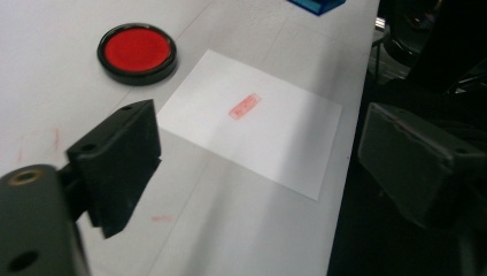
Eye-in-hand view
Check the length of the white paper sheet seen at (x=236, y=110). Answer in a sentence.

The span of the white paper sheet seen at (x=236, y=110) along its longest direction is 147 mm.

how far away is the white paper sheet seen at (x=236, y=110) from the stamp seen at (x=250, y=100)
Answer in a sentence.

As the crow flies, the stamp seen at (x=250, y=100) to the white paper sheet seen at (x=236, y=110) is 19 mm.

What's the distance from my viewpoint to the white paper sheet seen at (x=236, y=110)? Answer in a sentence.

Along the camera's viewing axis, the white paper sheet seen at (x=236, y=110) is 225 mm out.

